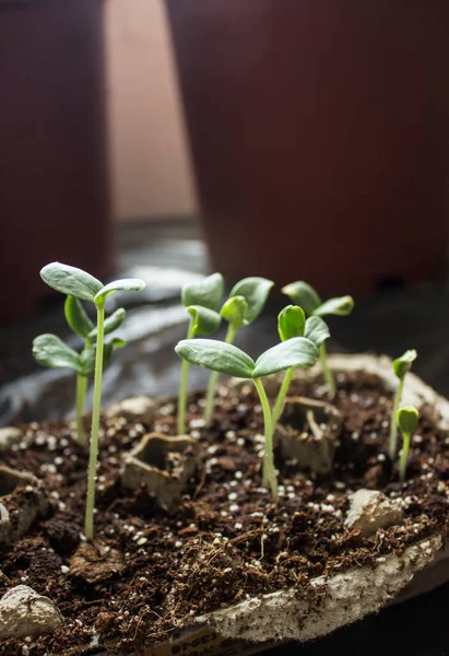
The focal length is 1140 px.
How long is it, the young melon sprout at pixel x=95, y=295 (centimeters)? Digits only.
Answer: 7.0
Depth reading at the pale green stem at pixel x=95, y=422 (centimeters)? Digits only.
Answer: 32.0
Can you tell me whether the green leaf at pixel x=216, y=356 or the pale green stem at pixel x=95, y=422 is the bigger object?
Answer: pale green stem
